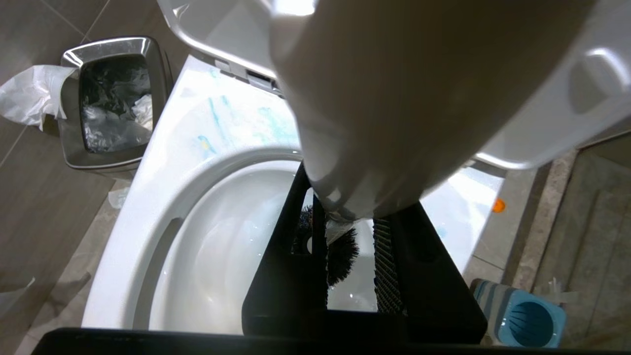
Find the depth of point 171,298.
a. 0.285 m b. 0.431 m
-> b
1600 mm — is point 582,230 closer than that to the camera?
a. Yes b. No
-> a
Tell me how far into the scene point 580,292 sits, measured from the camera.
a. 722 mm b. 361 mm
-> a
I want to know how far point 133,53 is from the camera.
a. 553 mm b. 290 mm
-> a
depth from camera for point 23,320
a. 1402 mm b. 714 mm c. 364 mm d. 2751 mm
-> b
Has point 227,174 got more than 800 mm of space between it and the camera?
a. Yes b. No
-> b
